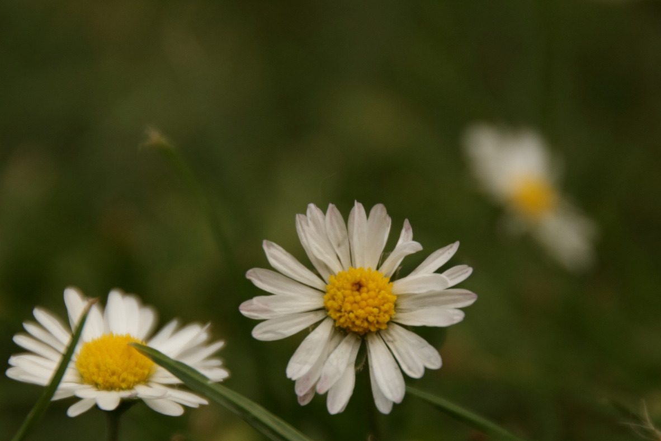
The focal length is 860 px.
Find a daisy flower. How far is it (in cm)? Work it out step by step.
Pixel: (354, 304)
Opposite edges: (242, 304), (463, 314)
Size in pixels = sqrt((463 - 242)^2 + (314 - 304)^2) = 221 px
True size ≈ 2.1 cm
Distance from the camera = focal length * true size / size in pixels = 860 * 2.1 / 221 = 8.2 cm
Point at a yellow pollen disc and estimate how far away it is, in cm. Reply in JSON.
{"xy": [112, 362], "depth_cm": 8.1}
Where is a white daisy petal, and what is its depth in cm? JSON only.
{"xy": [280, 305], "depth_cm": 8.2}
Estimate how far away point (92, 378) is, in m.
0.08
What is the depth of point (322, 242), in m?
0.08
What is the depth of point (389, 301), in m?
0.08
